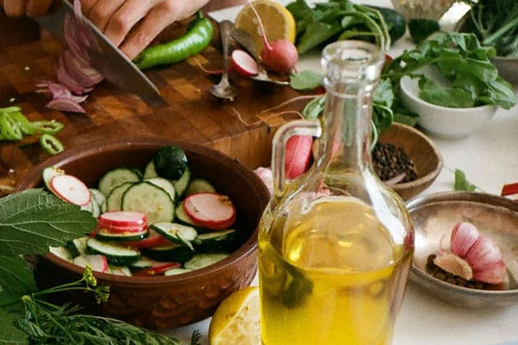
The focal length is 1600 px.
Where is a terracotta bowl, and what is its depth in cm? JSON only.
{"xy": [163, 289], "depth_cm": 117.5}
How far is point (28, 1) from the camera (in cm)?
153.6
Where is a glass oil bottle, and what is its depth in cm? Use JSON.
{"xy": [333, 246], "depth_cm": 110.8}
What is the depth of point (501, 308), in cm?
126.6
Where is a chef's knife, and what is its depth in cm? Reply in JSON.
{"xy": [102, 52], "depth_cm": 148.4}
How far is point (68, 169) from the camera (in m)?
1.302
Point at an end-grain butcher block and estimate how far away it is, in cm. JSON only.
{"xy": [21, 90], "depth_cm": 154.5}
